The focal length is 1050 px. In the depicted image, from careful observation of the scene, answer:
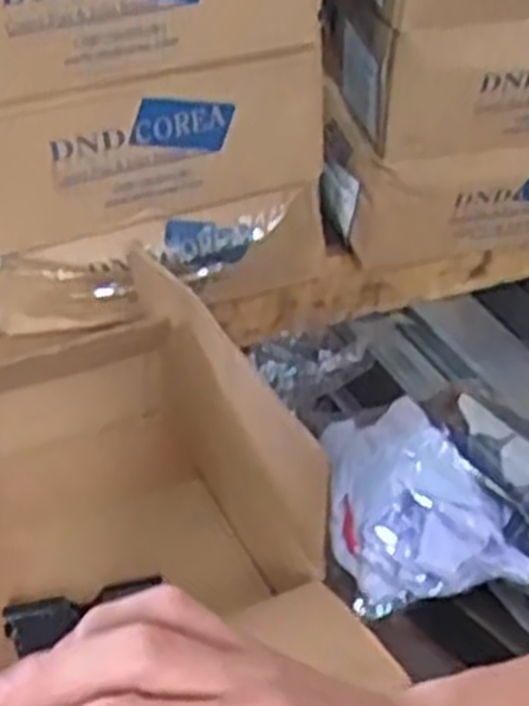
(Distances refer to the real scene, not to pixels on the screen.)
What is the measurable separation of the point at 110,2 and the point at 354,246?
386 millimetres

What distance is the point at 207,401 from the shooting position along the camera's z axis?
3.074 ft

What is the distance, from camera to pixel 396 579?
0.87m

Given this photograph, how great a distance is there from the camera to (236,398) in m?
0.80

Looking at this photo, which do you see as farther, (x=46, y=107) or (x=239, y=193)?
(x=239, y=193)

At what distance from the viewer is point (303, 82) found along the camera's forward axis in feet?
2.74

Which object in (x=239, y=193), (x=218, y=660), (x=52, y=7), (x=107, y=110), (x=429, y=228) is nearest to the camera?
(x=218, y=660)

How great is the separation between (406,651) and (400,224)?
15.76 inches

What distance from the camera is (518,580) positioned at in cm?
86.9

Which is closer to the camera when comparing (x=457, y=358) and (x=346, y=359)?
(x=346, y=359)

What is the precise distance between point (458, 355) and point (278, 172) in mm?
303

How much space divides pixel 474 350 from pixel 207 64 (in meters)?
0.44

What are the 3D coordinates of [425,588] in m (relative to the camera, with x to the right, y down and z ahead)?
(0.132, 0.194, 0.857)

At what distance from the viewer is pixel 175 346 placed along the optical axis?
0.92m

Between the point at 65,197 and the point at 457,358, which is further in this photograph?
the point at 457,358

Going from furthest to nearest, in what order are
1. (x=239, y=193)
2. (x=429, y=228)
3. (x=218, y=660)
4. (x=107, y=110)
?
(x=429, y=228) → (x=239, y=193) → (x=107, y=110) → (x=218, y=660)

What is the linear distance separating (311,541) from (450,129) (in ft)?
1.29

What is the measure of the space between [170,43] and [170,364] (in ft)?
0.97

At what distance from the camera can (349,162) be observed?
0.98m

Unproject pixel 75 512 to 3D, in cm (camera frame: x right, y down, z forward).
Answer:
(-17.0, 14.4, 94.9)

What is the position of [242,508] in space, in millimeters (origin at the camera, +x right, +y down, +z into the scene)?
(-19, 136, 916)

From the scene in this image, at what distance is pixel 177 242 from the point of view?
90.6cm

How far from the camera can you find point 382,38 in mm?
899
